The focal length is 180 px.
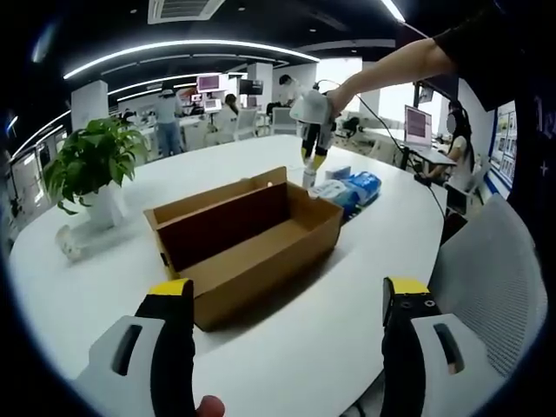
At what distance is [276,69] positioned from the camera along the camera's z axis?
5.89m

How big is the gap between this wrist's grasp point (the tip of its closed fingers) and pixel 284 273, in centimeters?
14.2

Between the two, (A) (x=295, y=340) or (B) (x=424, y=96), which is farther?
(B) (x=424, y=96)

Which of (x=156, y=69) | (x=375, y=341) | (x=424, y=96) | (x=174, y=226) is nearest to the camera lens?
(x=375, y=341)

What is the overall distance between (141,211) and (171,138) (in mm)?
2398

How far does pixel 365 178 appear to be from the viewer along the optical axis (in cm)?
52.2

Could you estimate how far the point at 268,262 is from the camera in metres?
0.22

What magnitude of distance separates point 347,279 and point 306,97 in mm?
351

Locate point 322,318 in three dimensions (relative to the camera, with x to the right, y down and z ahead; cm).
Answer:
(5.4, 17.0, 22.6)

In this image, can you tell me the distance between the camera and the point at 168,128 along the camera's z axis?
2.10m

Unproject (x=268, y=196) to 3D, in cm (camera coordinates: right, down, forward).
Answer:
(-3.7, -1.0, 38.3)

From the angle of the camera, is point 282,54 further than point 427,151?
Yes

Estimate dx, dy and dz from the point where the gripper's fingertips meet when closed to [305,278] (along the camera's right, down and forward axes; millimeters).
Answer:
(35, 80, 167)

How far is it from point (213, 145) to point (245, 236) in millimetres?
2743

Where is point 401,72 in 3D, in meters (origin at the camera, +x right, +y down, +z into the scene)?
(0.232, -0.258, 0.244)

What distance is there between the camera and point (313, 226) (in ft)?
1.26

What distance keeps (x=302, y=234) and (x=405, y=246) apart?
0.24 metres

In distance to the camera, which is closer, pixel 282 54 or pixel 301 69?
pixel 282 54

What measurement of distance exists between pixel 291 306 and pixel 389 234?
29.1 centimetres

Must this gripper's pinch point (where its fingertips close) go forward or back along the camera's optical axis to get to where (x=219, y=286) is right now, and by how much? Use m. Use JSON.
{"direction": "forward", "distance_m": 0.050}

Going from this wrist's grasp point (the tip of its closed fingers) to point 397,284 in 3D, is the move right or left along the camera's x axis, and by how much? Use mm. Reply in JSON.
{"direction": "right", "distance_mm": 72}

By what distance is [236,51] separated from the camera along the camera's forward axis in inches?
160.00

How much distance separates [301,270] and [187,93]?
6606 mm

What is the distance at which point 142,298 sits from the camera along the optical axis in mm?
211

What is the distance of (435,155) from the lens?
83.2 cm

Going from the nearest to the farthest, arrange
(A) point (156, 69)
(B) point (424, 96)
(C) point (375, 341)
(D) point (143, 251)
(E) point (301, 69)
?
(C) point (375, 341) < (D) point (143, 251) < (B) point (424, 96) < (A) point (156, 69) < (E) point (301, 69)

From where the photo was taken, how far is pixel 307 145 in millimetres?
447
